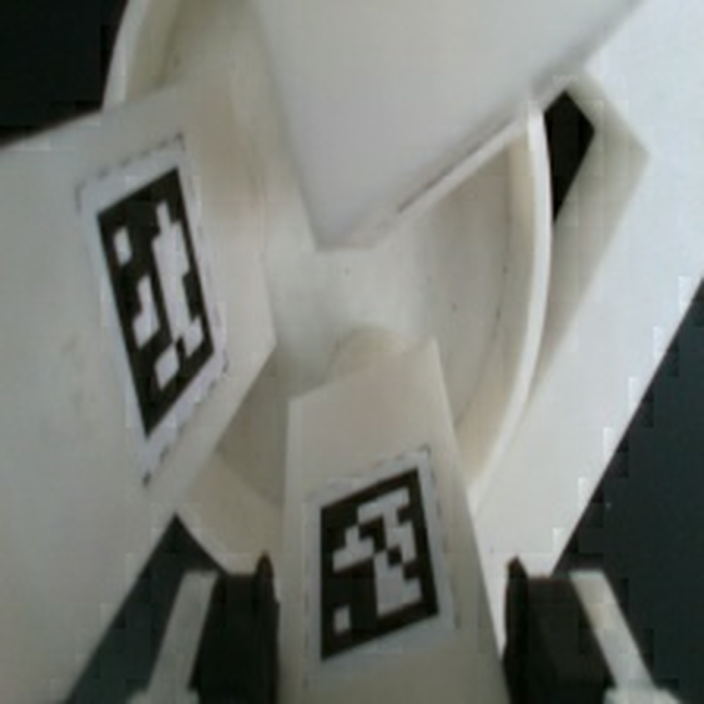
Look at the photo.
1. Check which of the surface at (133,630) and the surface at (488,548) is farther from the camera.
the surface at (133,630)
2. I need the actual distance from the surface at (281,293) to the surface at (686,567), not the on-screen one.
~134 millimetres
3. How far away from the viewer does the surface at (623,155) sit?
~114 millimetres
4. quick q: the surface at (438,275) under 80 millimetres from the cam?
no
